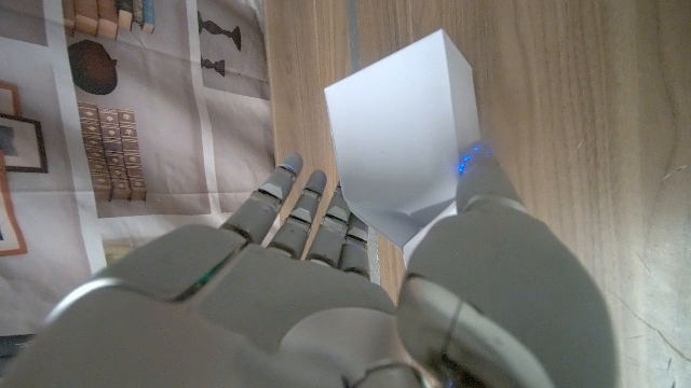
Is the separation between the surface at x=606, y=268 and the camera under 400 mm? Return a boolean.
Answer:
true
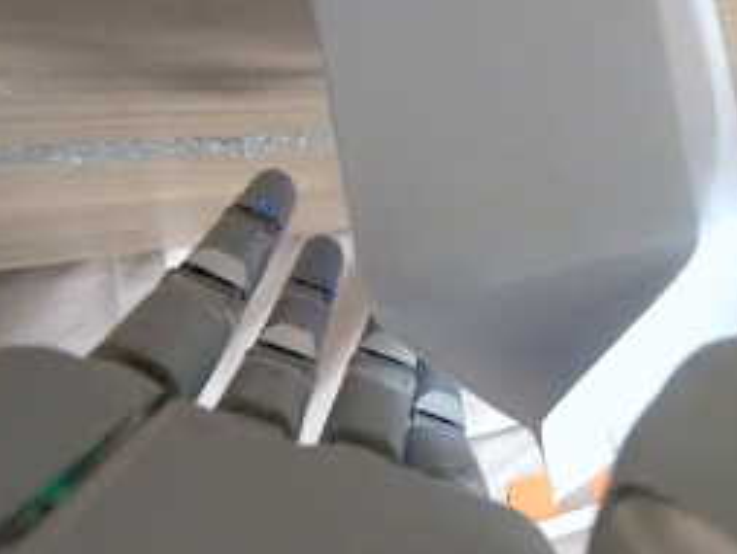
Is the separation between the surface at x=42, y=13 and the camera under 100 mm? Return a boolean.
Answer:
false
